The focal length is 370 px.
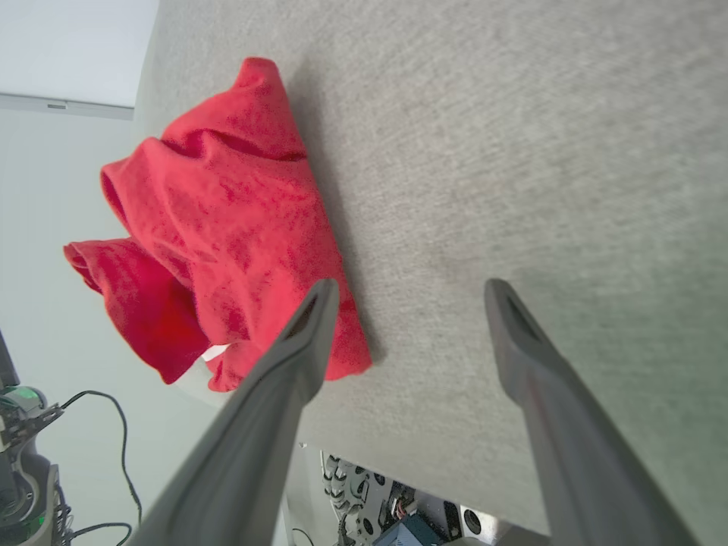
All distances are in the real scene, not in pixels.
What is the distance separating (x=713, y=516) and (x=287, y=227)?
16.2 cm

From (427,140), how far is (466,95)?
0.062 feet

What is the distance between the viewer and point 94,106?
0.918 m

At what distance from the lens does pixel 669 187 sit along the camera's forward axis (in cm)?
7.4

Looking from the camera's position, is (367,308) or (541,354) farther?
(367,308)

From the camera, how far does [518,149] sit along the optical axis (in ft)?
0.322

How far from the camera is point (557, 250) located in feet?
0.313

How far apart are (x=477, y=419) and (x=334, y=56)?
0.150m

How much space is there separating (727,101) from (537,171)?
0.041 meters

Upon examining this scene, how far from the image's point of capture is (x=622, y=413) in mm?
91

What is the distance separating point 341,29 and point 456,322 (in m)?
0.120

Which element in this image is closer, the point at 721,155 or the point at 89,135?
the point at 721,155

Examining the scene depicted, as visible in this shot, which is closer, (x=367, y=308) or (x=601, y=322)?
(x=601, y=322)

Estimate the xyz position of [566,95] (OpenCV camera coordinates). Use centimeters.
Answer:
(5.1, -4.5, 8.6)

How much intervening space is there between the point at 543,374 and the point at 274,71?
0.155 m

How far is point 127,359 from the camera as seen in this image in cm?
87.2

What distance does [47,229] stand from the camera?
2.767ft

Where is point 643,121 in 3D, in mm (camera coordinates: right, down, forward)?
(63, -34, 75)

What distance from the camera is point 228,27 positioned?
0.228 m

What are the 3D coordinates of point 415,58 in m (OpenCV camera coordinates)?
(0.017, -0.070, 0.119)

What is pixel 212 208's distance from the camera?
16.3 centimetres

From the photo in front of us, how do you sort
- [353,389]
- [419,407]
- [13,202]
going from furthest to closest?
[13,202] → [353,389] → [419,407]

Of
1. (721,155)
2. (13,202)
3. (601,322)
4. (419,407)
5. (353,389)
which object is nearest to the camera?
(721,155)
